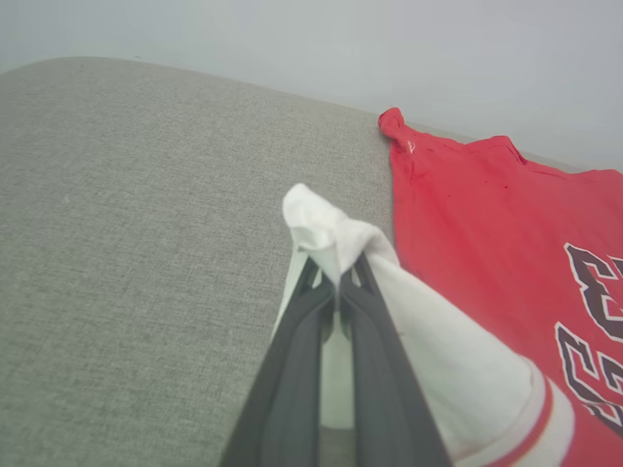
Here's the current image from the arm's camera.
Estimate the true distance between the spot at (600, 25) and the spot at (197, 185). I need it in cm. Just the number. 60.5
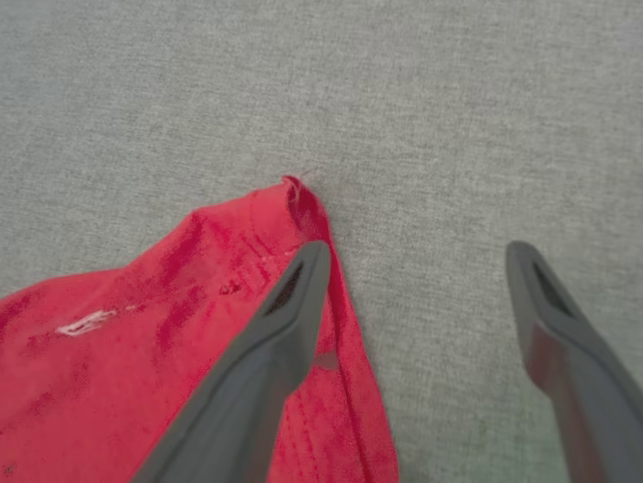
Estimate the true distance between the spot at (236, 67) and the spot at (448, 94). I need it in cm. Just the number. 8.9
